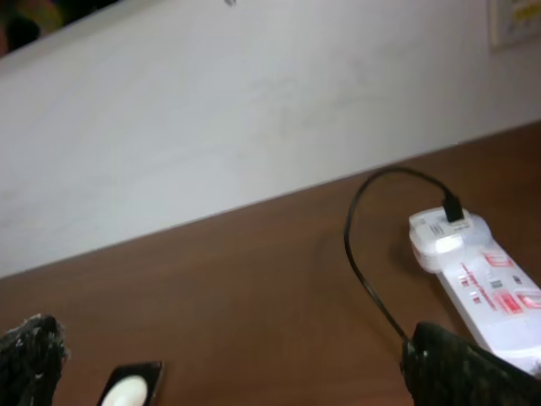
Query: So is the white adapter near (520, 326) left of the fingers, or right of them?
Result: right
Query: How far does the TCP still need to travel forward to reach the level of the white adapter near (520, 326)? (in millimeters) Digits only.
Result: 156
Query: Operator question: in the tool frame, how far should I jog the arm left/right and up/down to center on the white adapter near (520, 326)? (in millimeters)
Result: 229 right and 144 down
